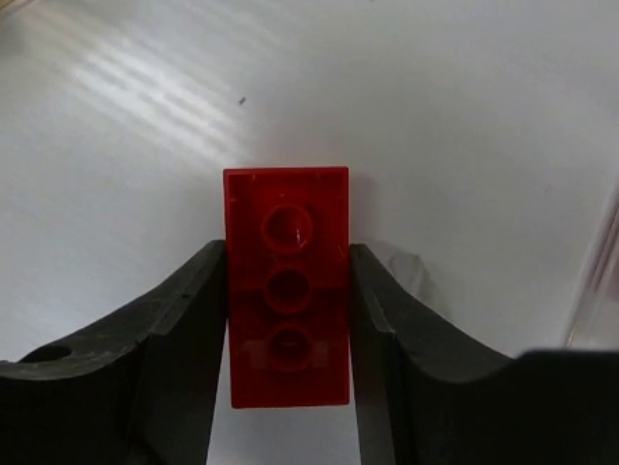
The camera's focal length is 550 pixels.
Is the red lego @ column 286, row 214 less than 33 mm from the gripper's fingertips? Yes.
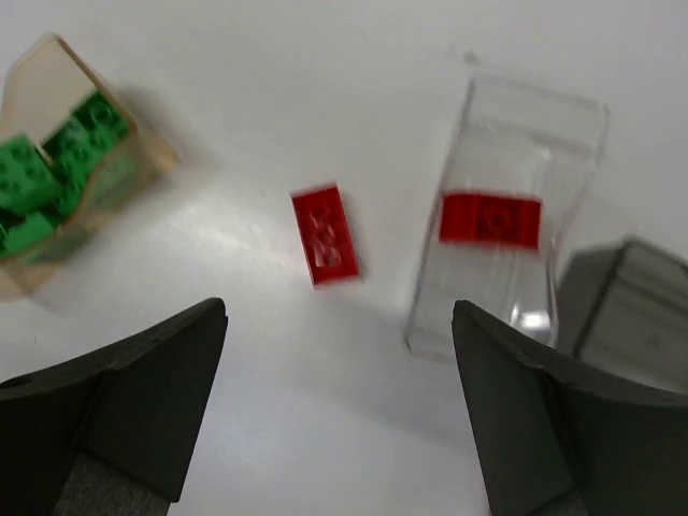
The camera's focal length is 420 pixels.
Is the red lego @ column 320, row 219 less than 60 mm from the gripper's fingertips? No.
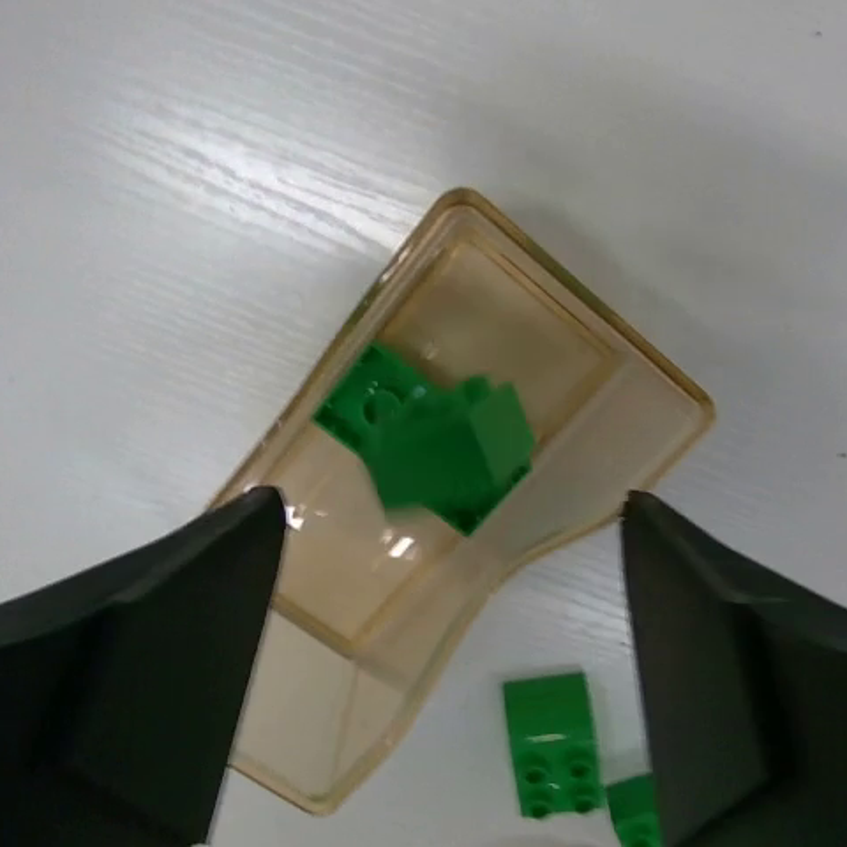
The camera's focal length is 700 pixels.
Is the green brick @ column 553, row 745 less than 280 mm from the gripper's fingertips? Yes.
